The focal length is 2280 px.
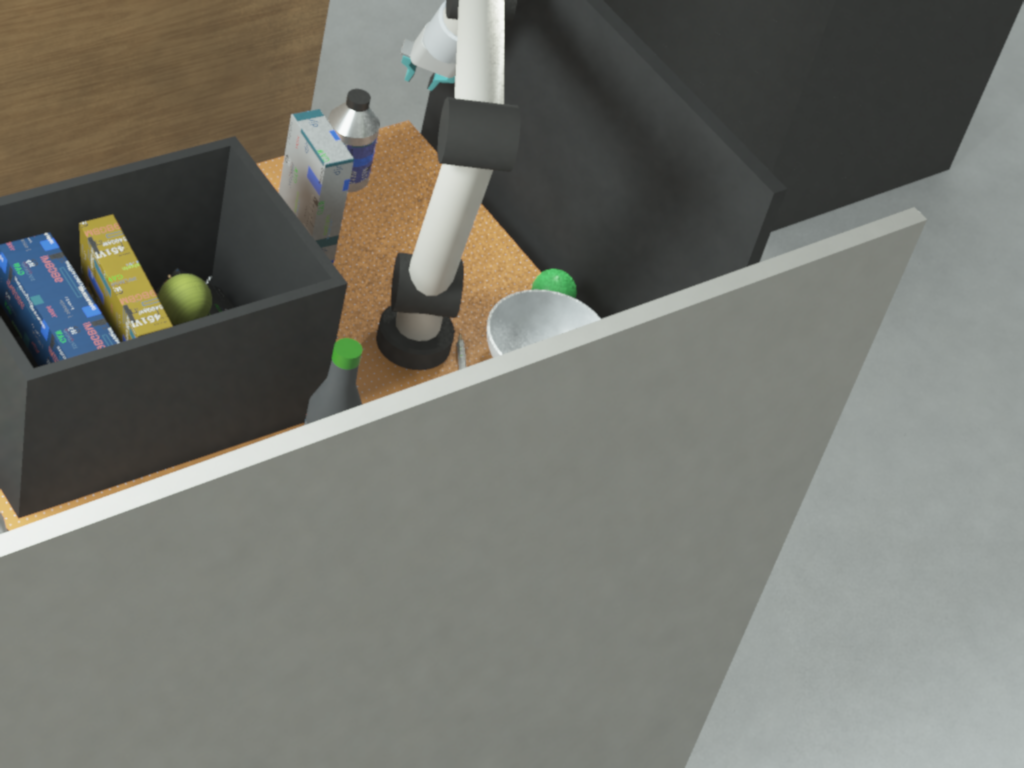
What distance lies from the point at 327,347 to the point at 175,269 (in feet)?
0.873

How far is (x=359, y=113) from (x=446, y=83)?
0.645ft

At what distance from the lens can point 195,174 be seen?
8.592 feet

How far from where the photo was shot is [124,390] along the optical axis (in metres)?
2.412

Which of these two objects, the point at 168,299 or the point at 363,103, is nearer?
the point at 168,299

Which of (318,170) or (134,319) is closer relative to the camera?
(134,319)

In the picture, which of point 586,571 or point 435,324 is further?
point 435,324

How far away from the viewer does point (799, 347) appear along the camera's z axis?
2334 millimetres

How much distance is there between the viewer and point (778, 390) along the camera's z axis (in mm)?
2376

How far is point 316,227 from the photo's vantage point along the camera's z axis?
2.771 m

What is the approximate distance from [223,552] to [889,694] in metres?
1.878

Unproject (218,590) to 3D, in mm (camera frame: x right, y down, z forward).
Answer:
(-259, 182, 2009)

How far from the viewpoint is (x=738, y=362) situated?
2.279 meters

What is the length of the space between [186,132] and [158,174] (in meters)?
0.605

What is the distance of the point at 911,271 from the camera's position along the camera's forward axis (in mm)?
4333

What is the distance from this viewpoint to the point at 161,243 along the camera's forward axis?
267.1 centimetres

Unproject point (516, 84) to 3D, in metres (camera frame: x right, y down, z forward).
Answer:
(0.006, -0.379, 2.881)
